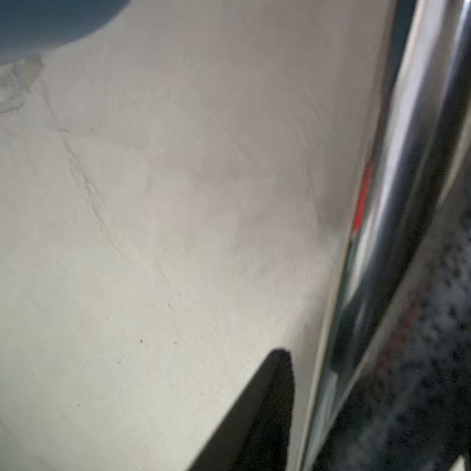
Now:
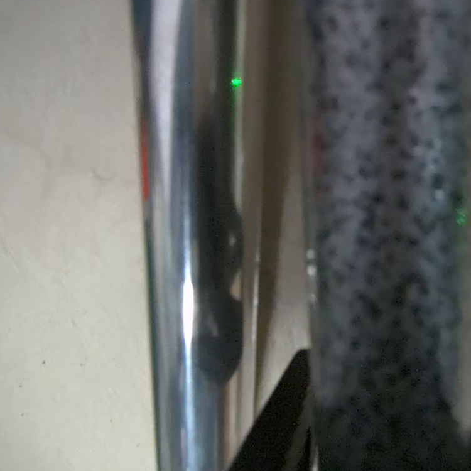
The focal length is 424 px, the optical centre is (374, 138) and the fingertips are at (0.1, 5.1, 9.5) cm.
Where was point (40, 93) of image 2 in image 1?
[148, 104]
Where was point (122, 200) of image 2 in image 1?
[216, 193]
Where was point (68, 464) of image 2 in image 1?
[160, 434]
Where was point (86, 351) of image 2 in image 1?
[180, 330]
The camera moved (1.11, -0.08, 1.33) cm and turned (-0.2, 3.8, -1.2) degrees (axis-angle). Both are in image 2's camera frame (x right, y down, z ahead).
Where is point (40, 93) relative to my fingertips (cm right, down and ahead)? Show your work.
In image 1: (148, 104)
Lens distortion: small
With the camera's turn undone = (148, 104) rotated by (0.2, -3.8, 1.2) degrees = (111, 96)
Parallax in x = 111 - 40 = 71 px
Pixels from centre = 111 - 374 = -263 px
Depth = (focal length × move right - pixels from centre × move ahead) / parallax = (424 × 1.11 - (-263) × 1.33) / 71 = (470.64 - (-349.79)) / 71 = 820.43 / 71 = 11.6 cm
Right of the camera = (x - centre x) × depth / focal length = (40 - 374) × 11.6 / 424 = -9.1 cm
Down from the camera = (y - centre y) × depth / focal length = (93 - 138) × 11.6 / 424 = -1.2 cm
From the fingertips = (right, down, depth) - fingertips = (-9.1, -1.2, 11.6) - (0.1, 5.1, 9.5) = (-9.2, -6.3, 2.1) cm
Between the fingers? no
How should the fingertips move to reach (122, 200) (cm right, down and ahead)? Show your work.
In image 1: (216, 193)
Lens distortion: small
With the camera's turn undone = (216, 193) rotated by (0.2, -3.8, 1.2) degrees = (182, 189)
Parallax in x = 182 - 122 = 60 px
Pixels from centre = 182 - 374 = -192 px
Depth = (focal length × move right - pixels from centre × move ahead) / parallax = (424 × 1.11 - (-192) × 1.33) / 60 = (470.64 - (-255.36)) / 60 = 726 / 60 = 12.1 cm
Right of the camera ≈ -7.2 cm
Down from the camera ≈ 1.6 cm
From the fingertips = (right, down, depth) - fingertips = (-7.2, 1.6, 12.1) - (0.1, 5.1, 9.5) = (-7.3, -3.5, 2.6) cm
Between the fingers? no
